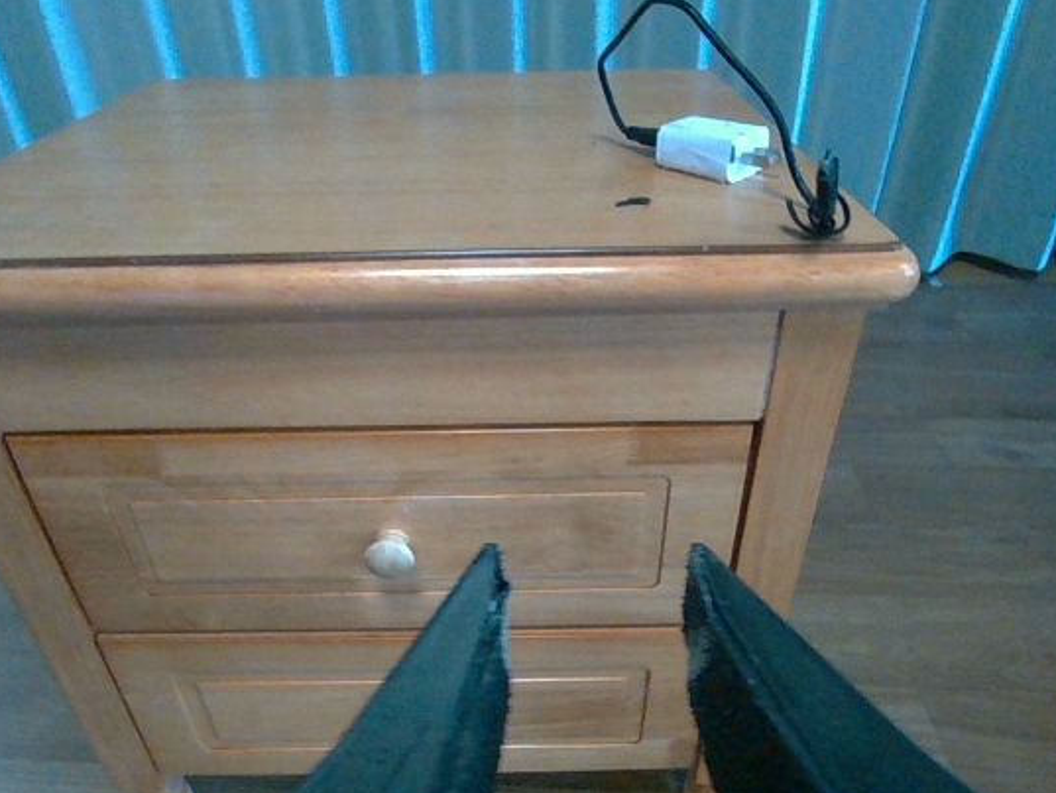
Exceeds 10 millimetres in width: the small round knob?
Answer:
Yes
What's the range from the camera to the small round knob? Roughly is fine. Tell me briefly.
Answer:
The small round knob appears at a camera distance of 402 millimetres.
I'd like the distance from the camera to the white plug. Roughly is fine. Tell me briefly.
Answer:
The white plug has a depth from the camera of 399 millimetres.
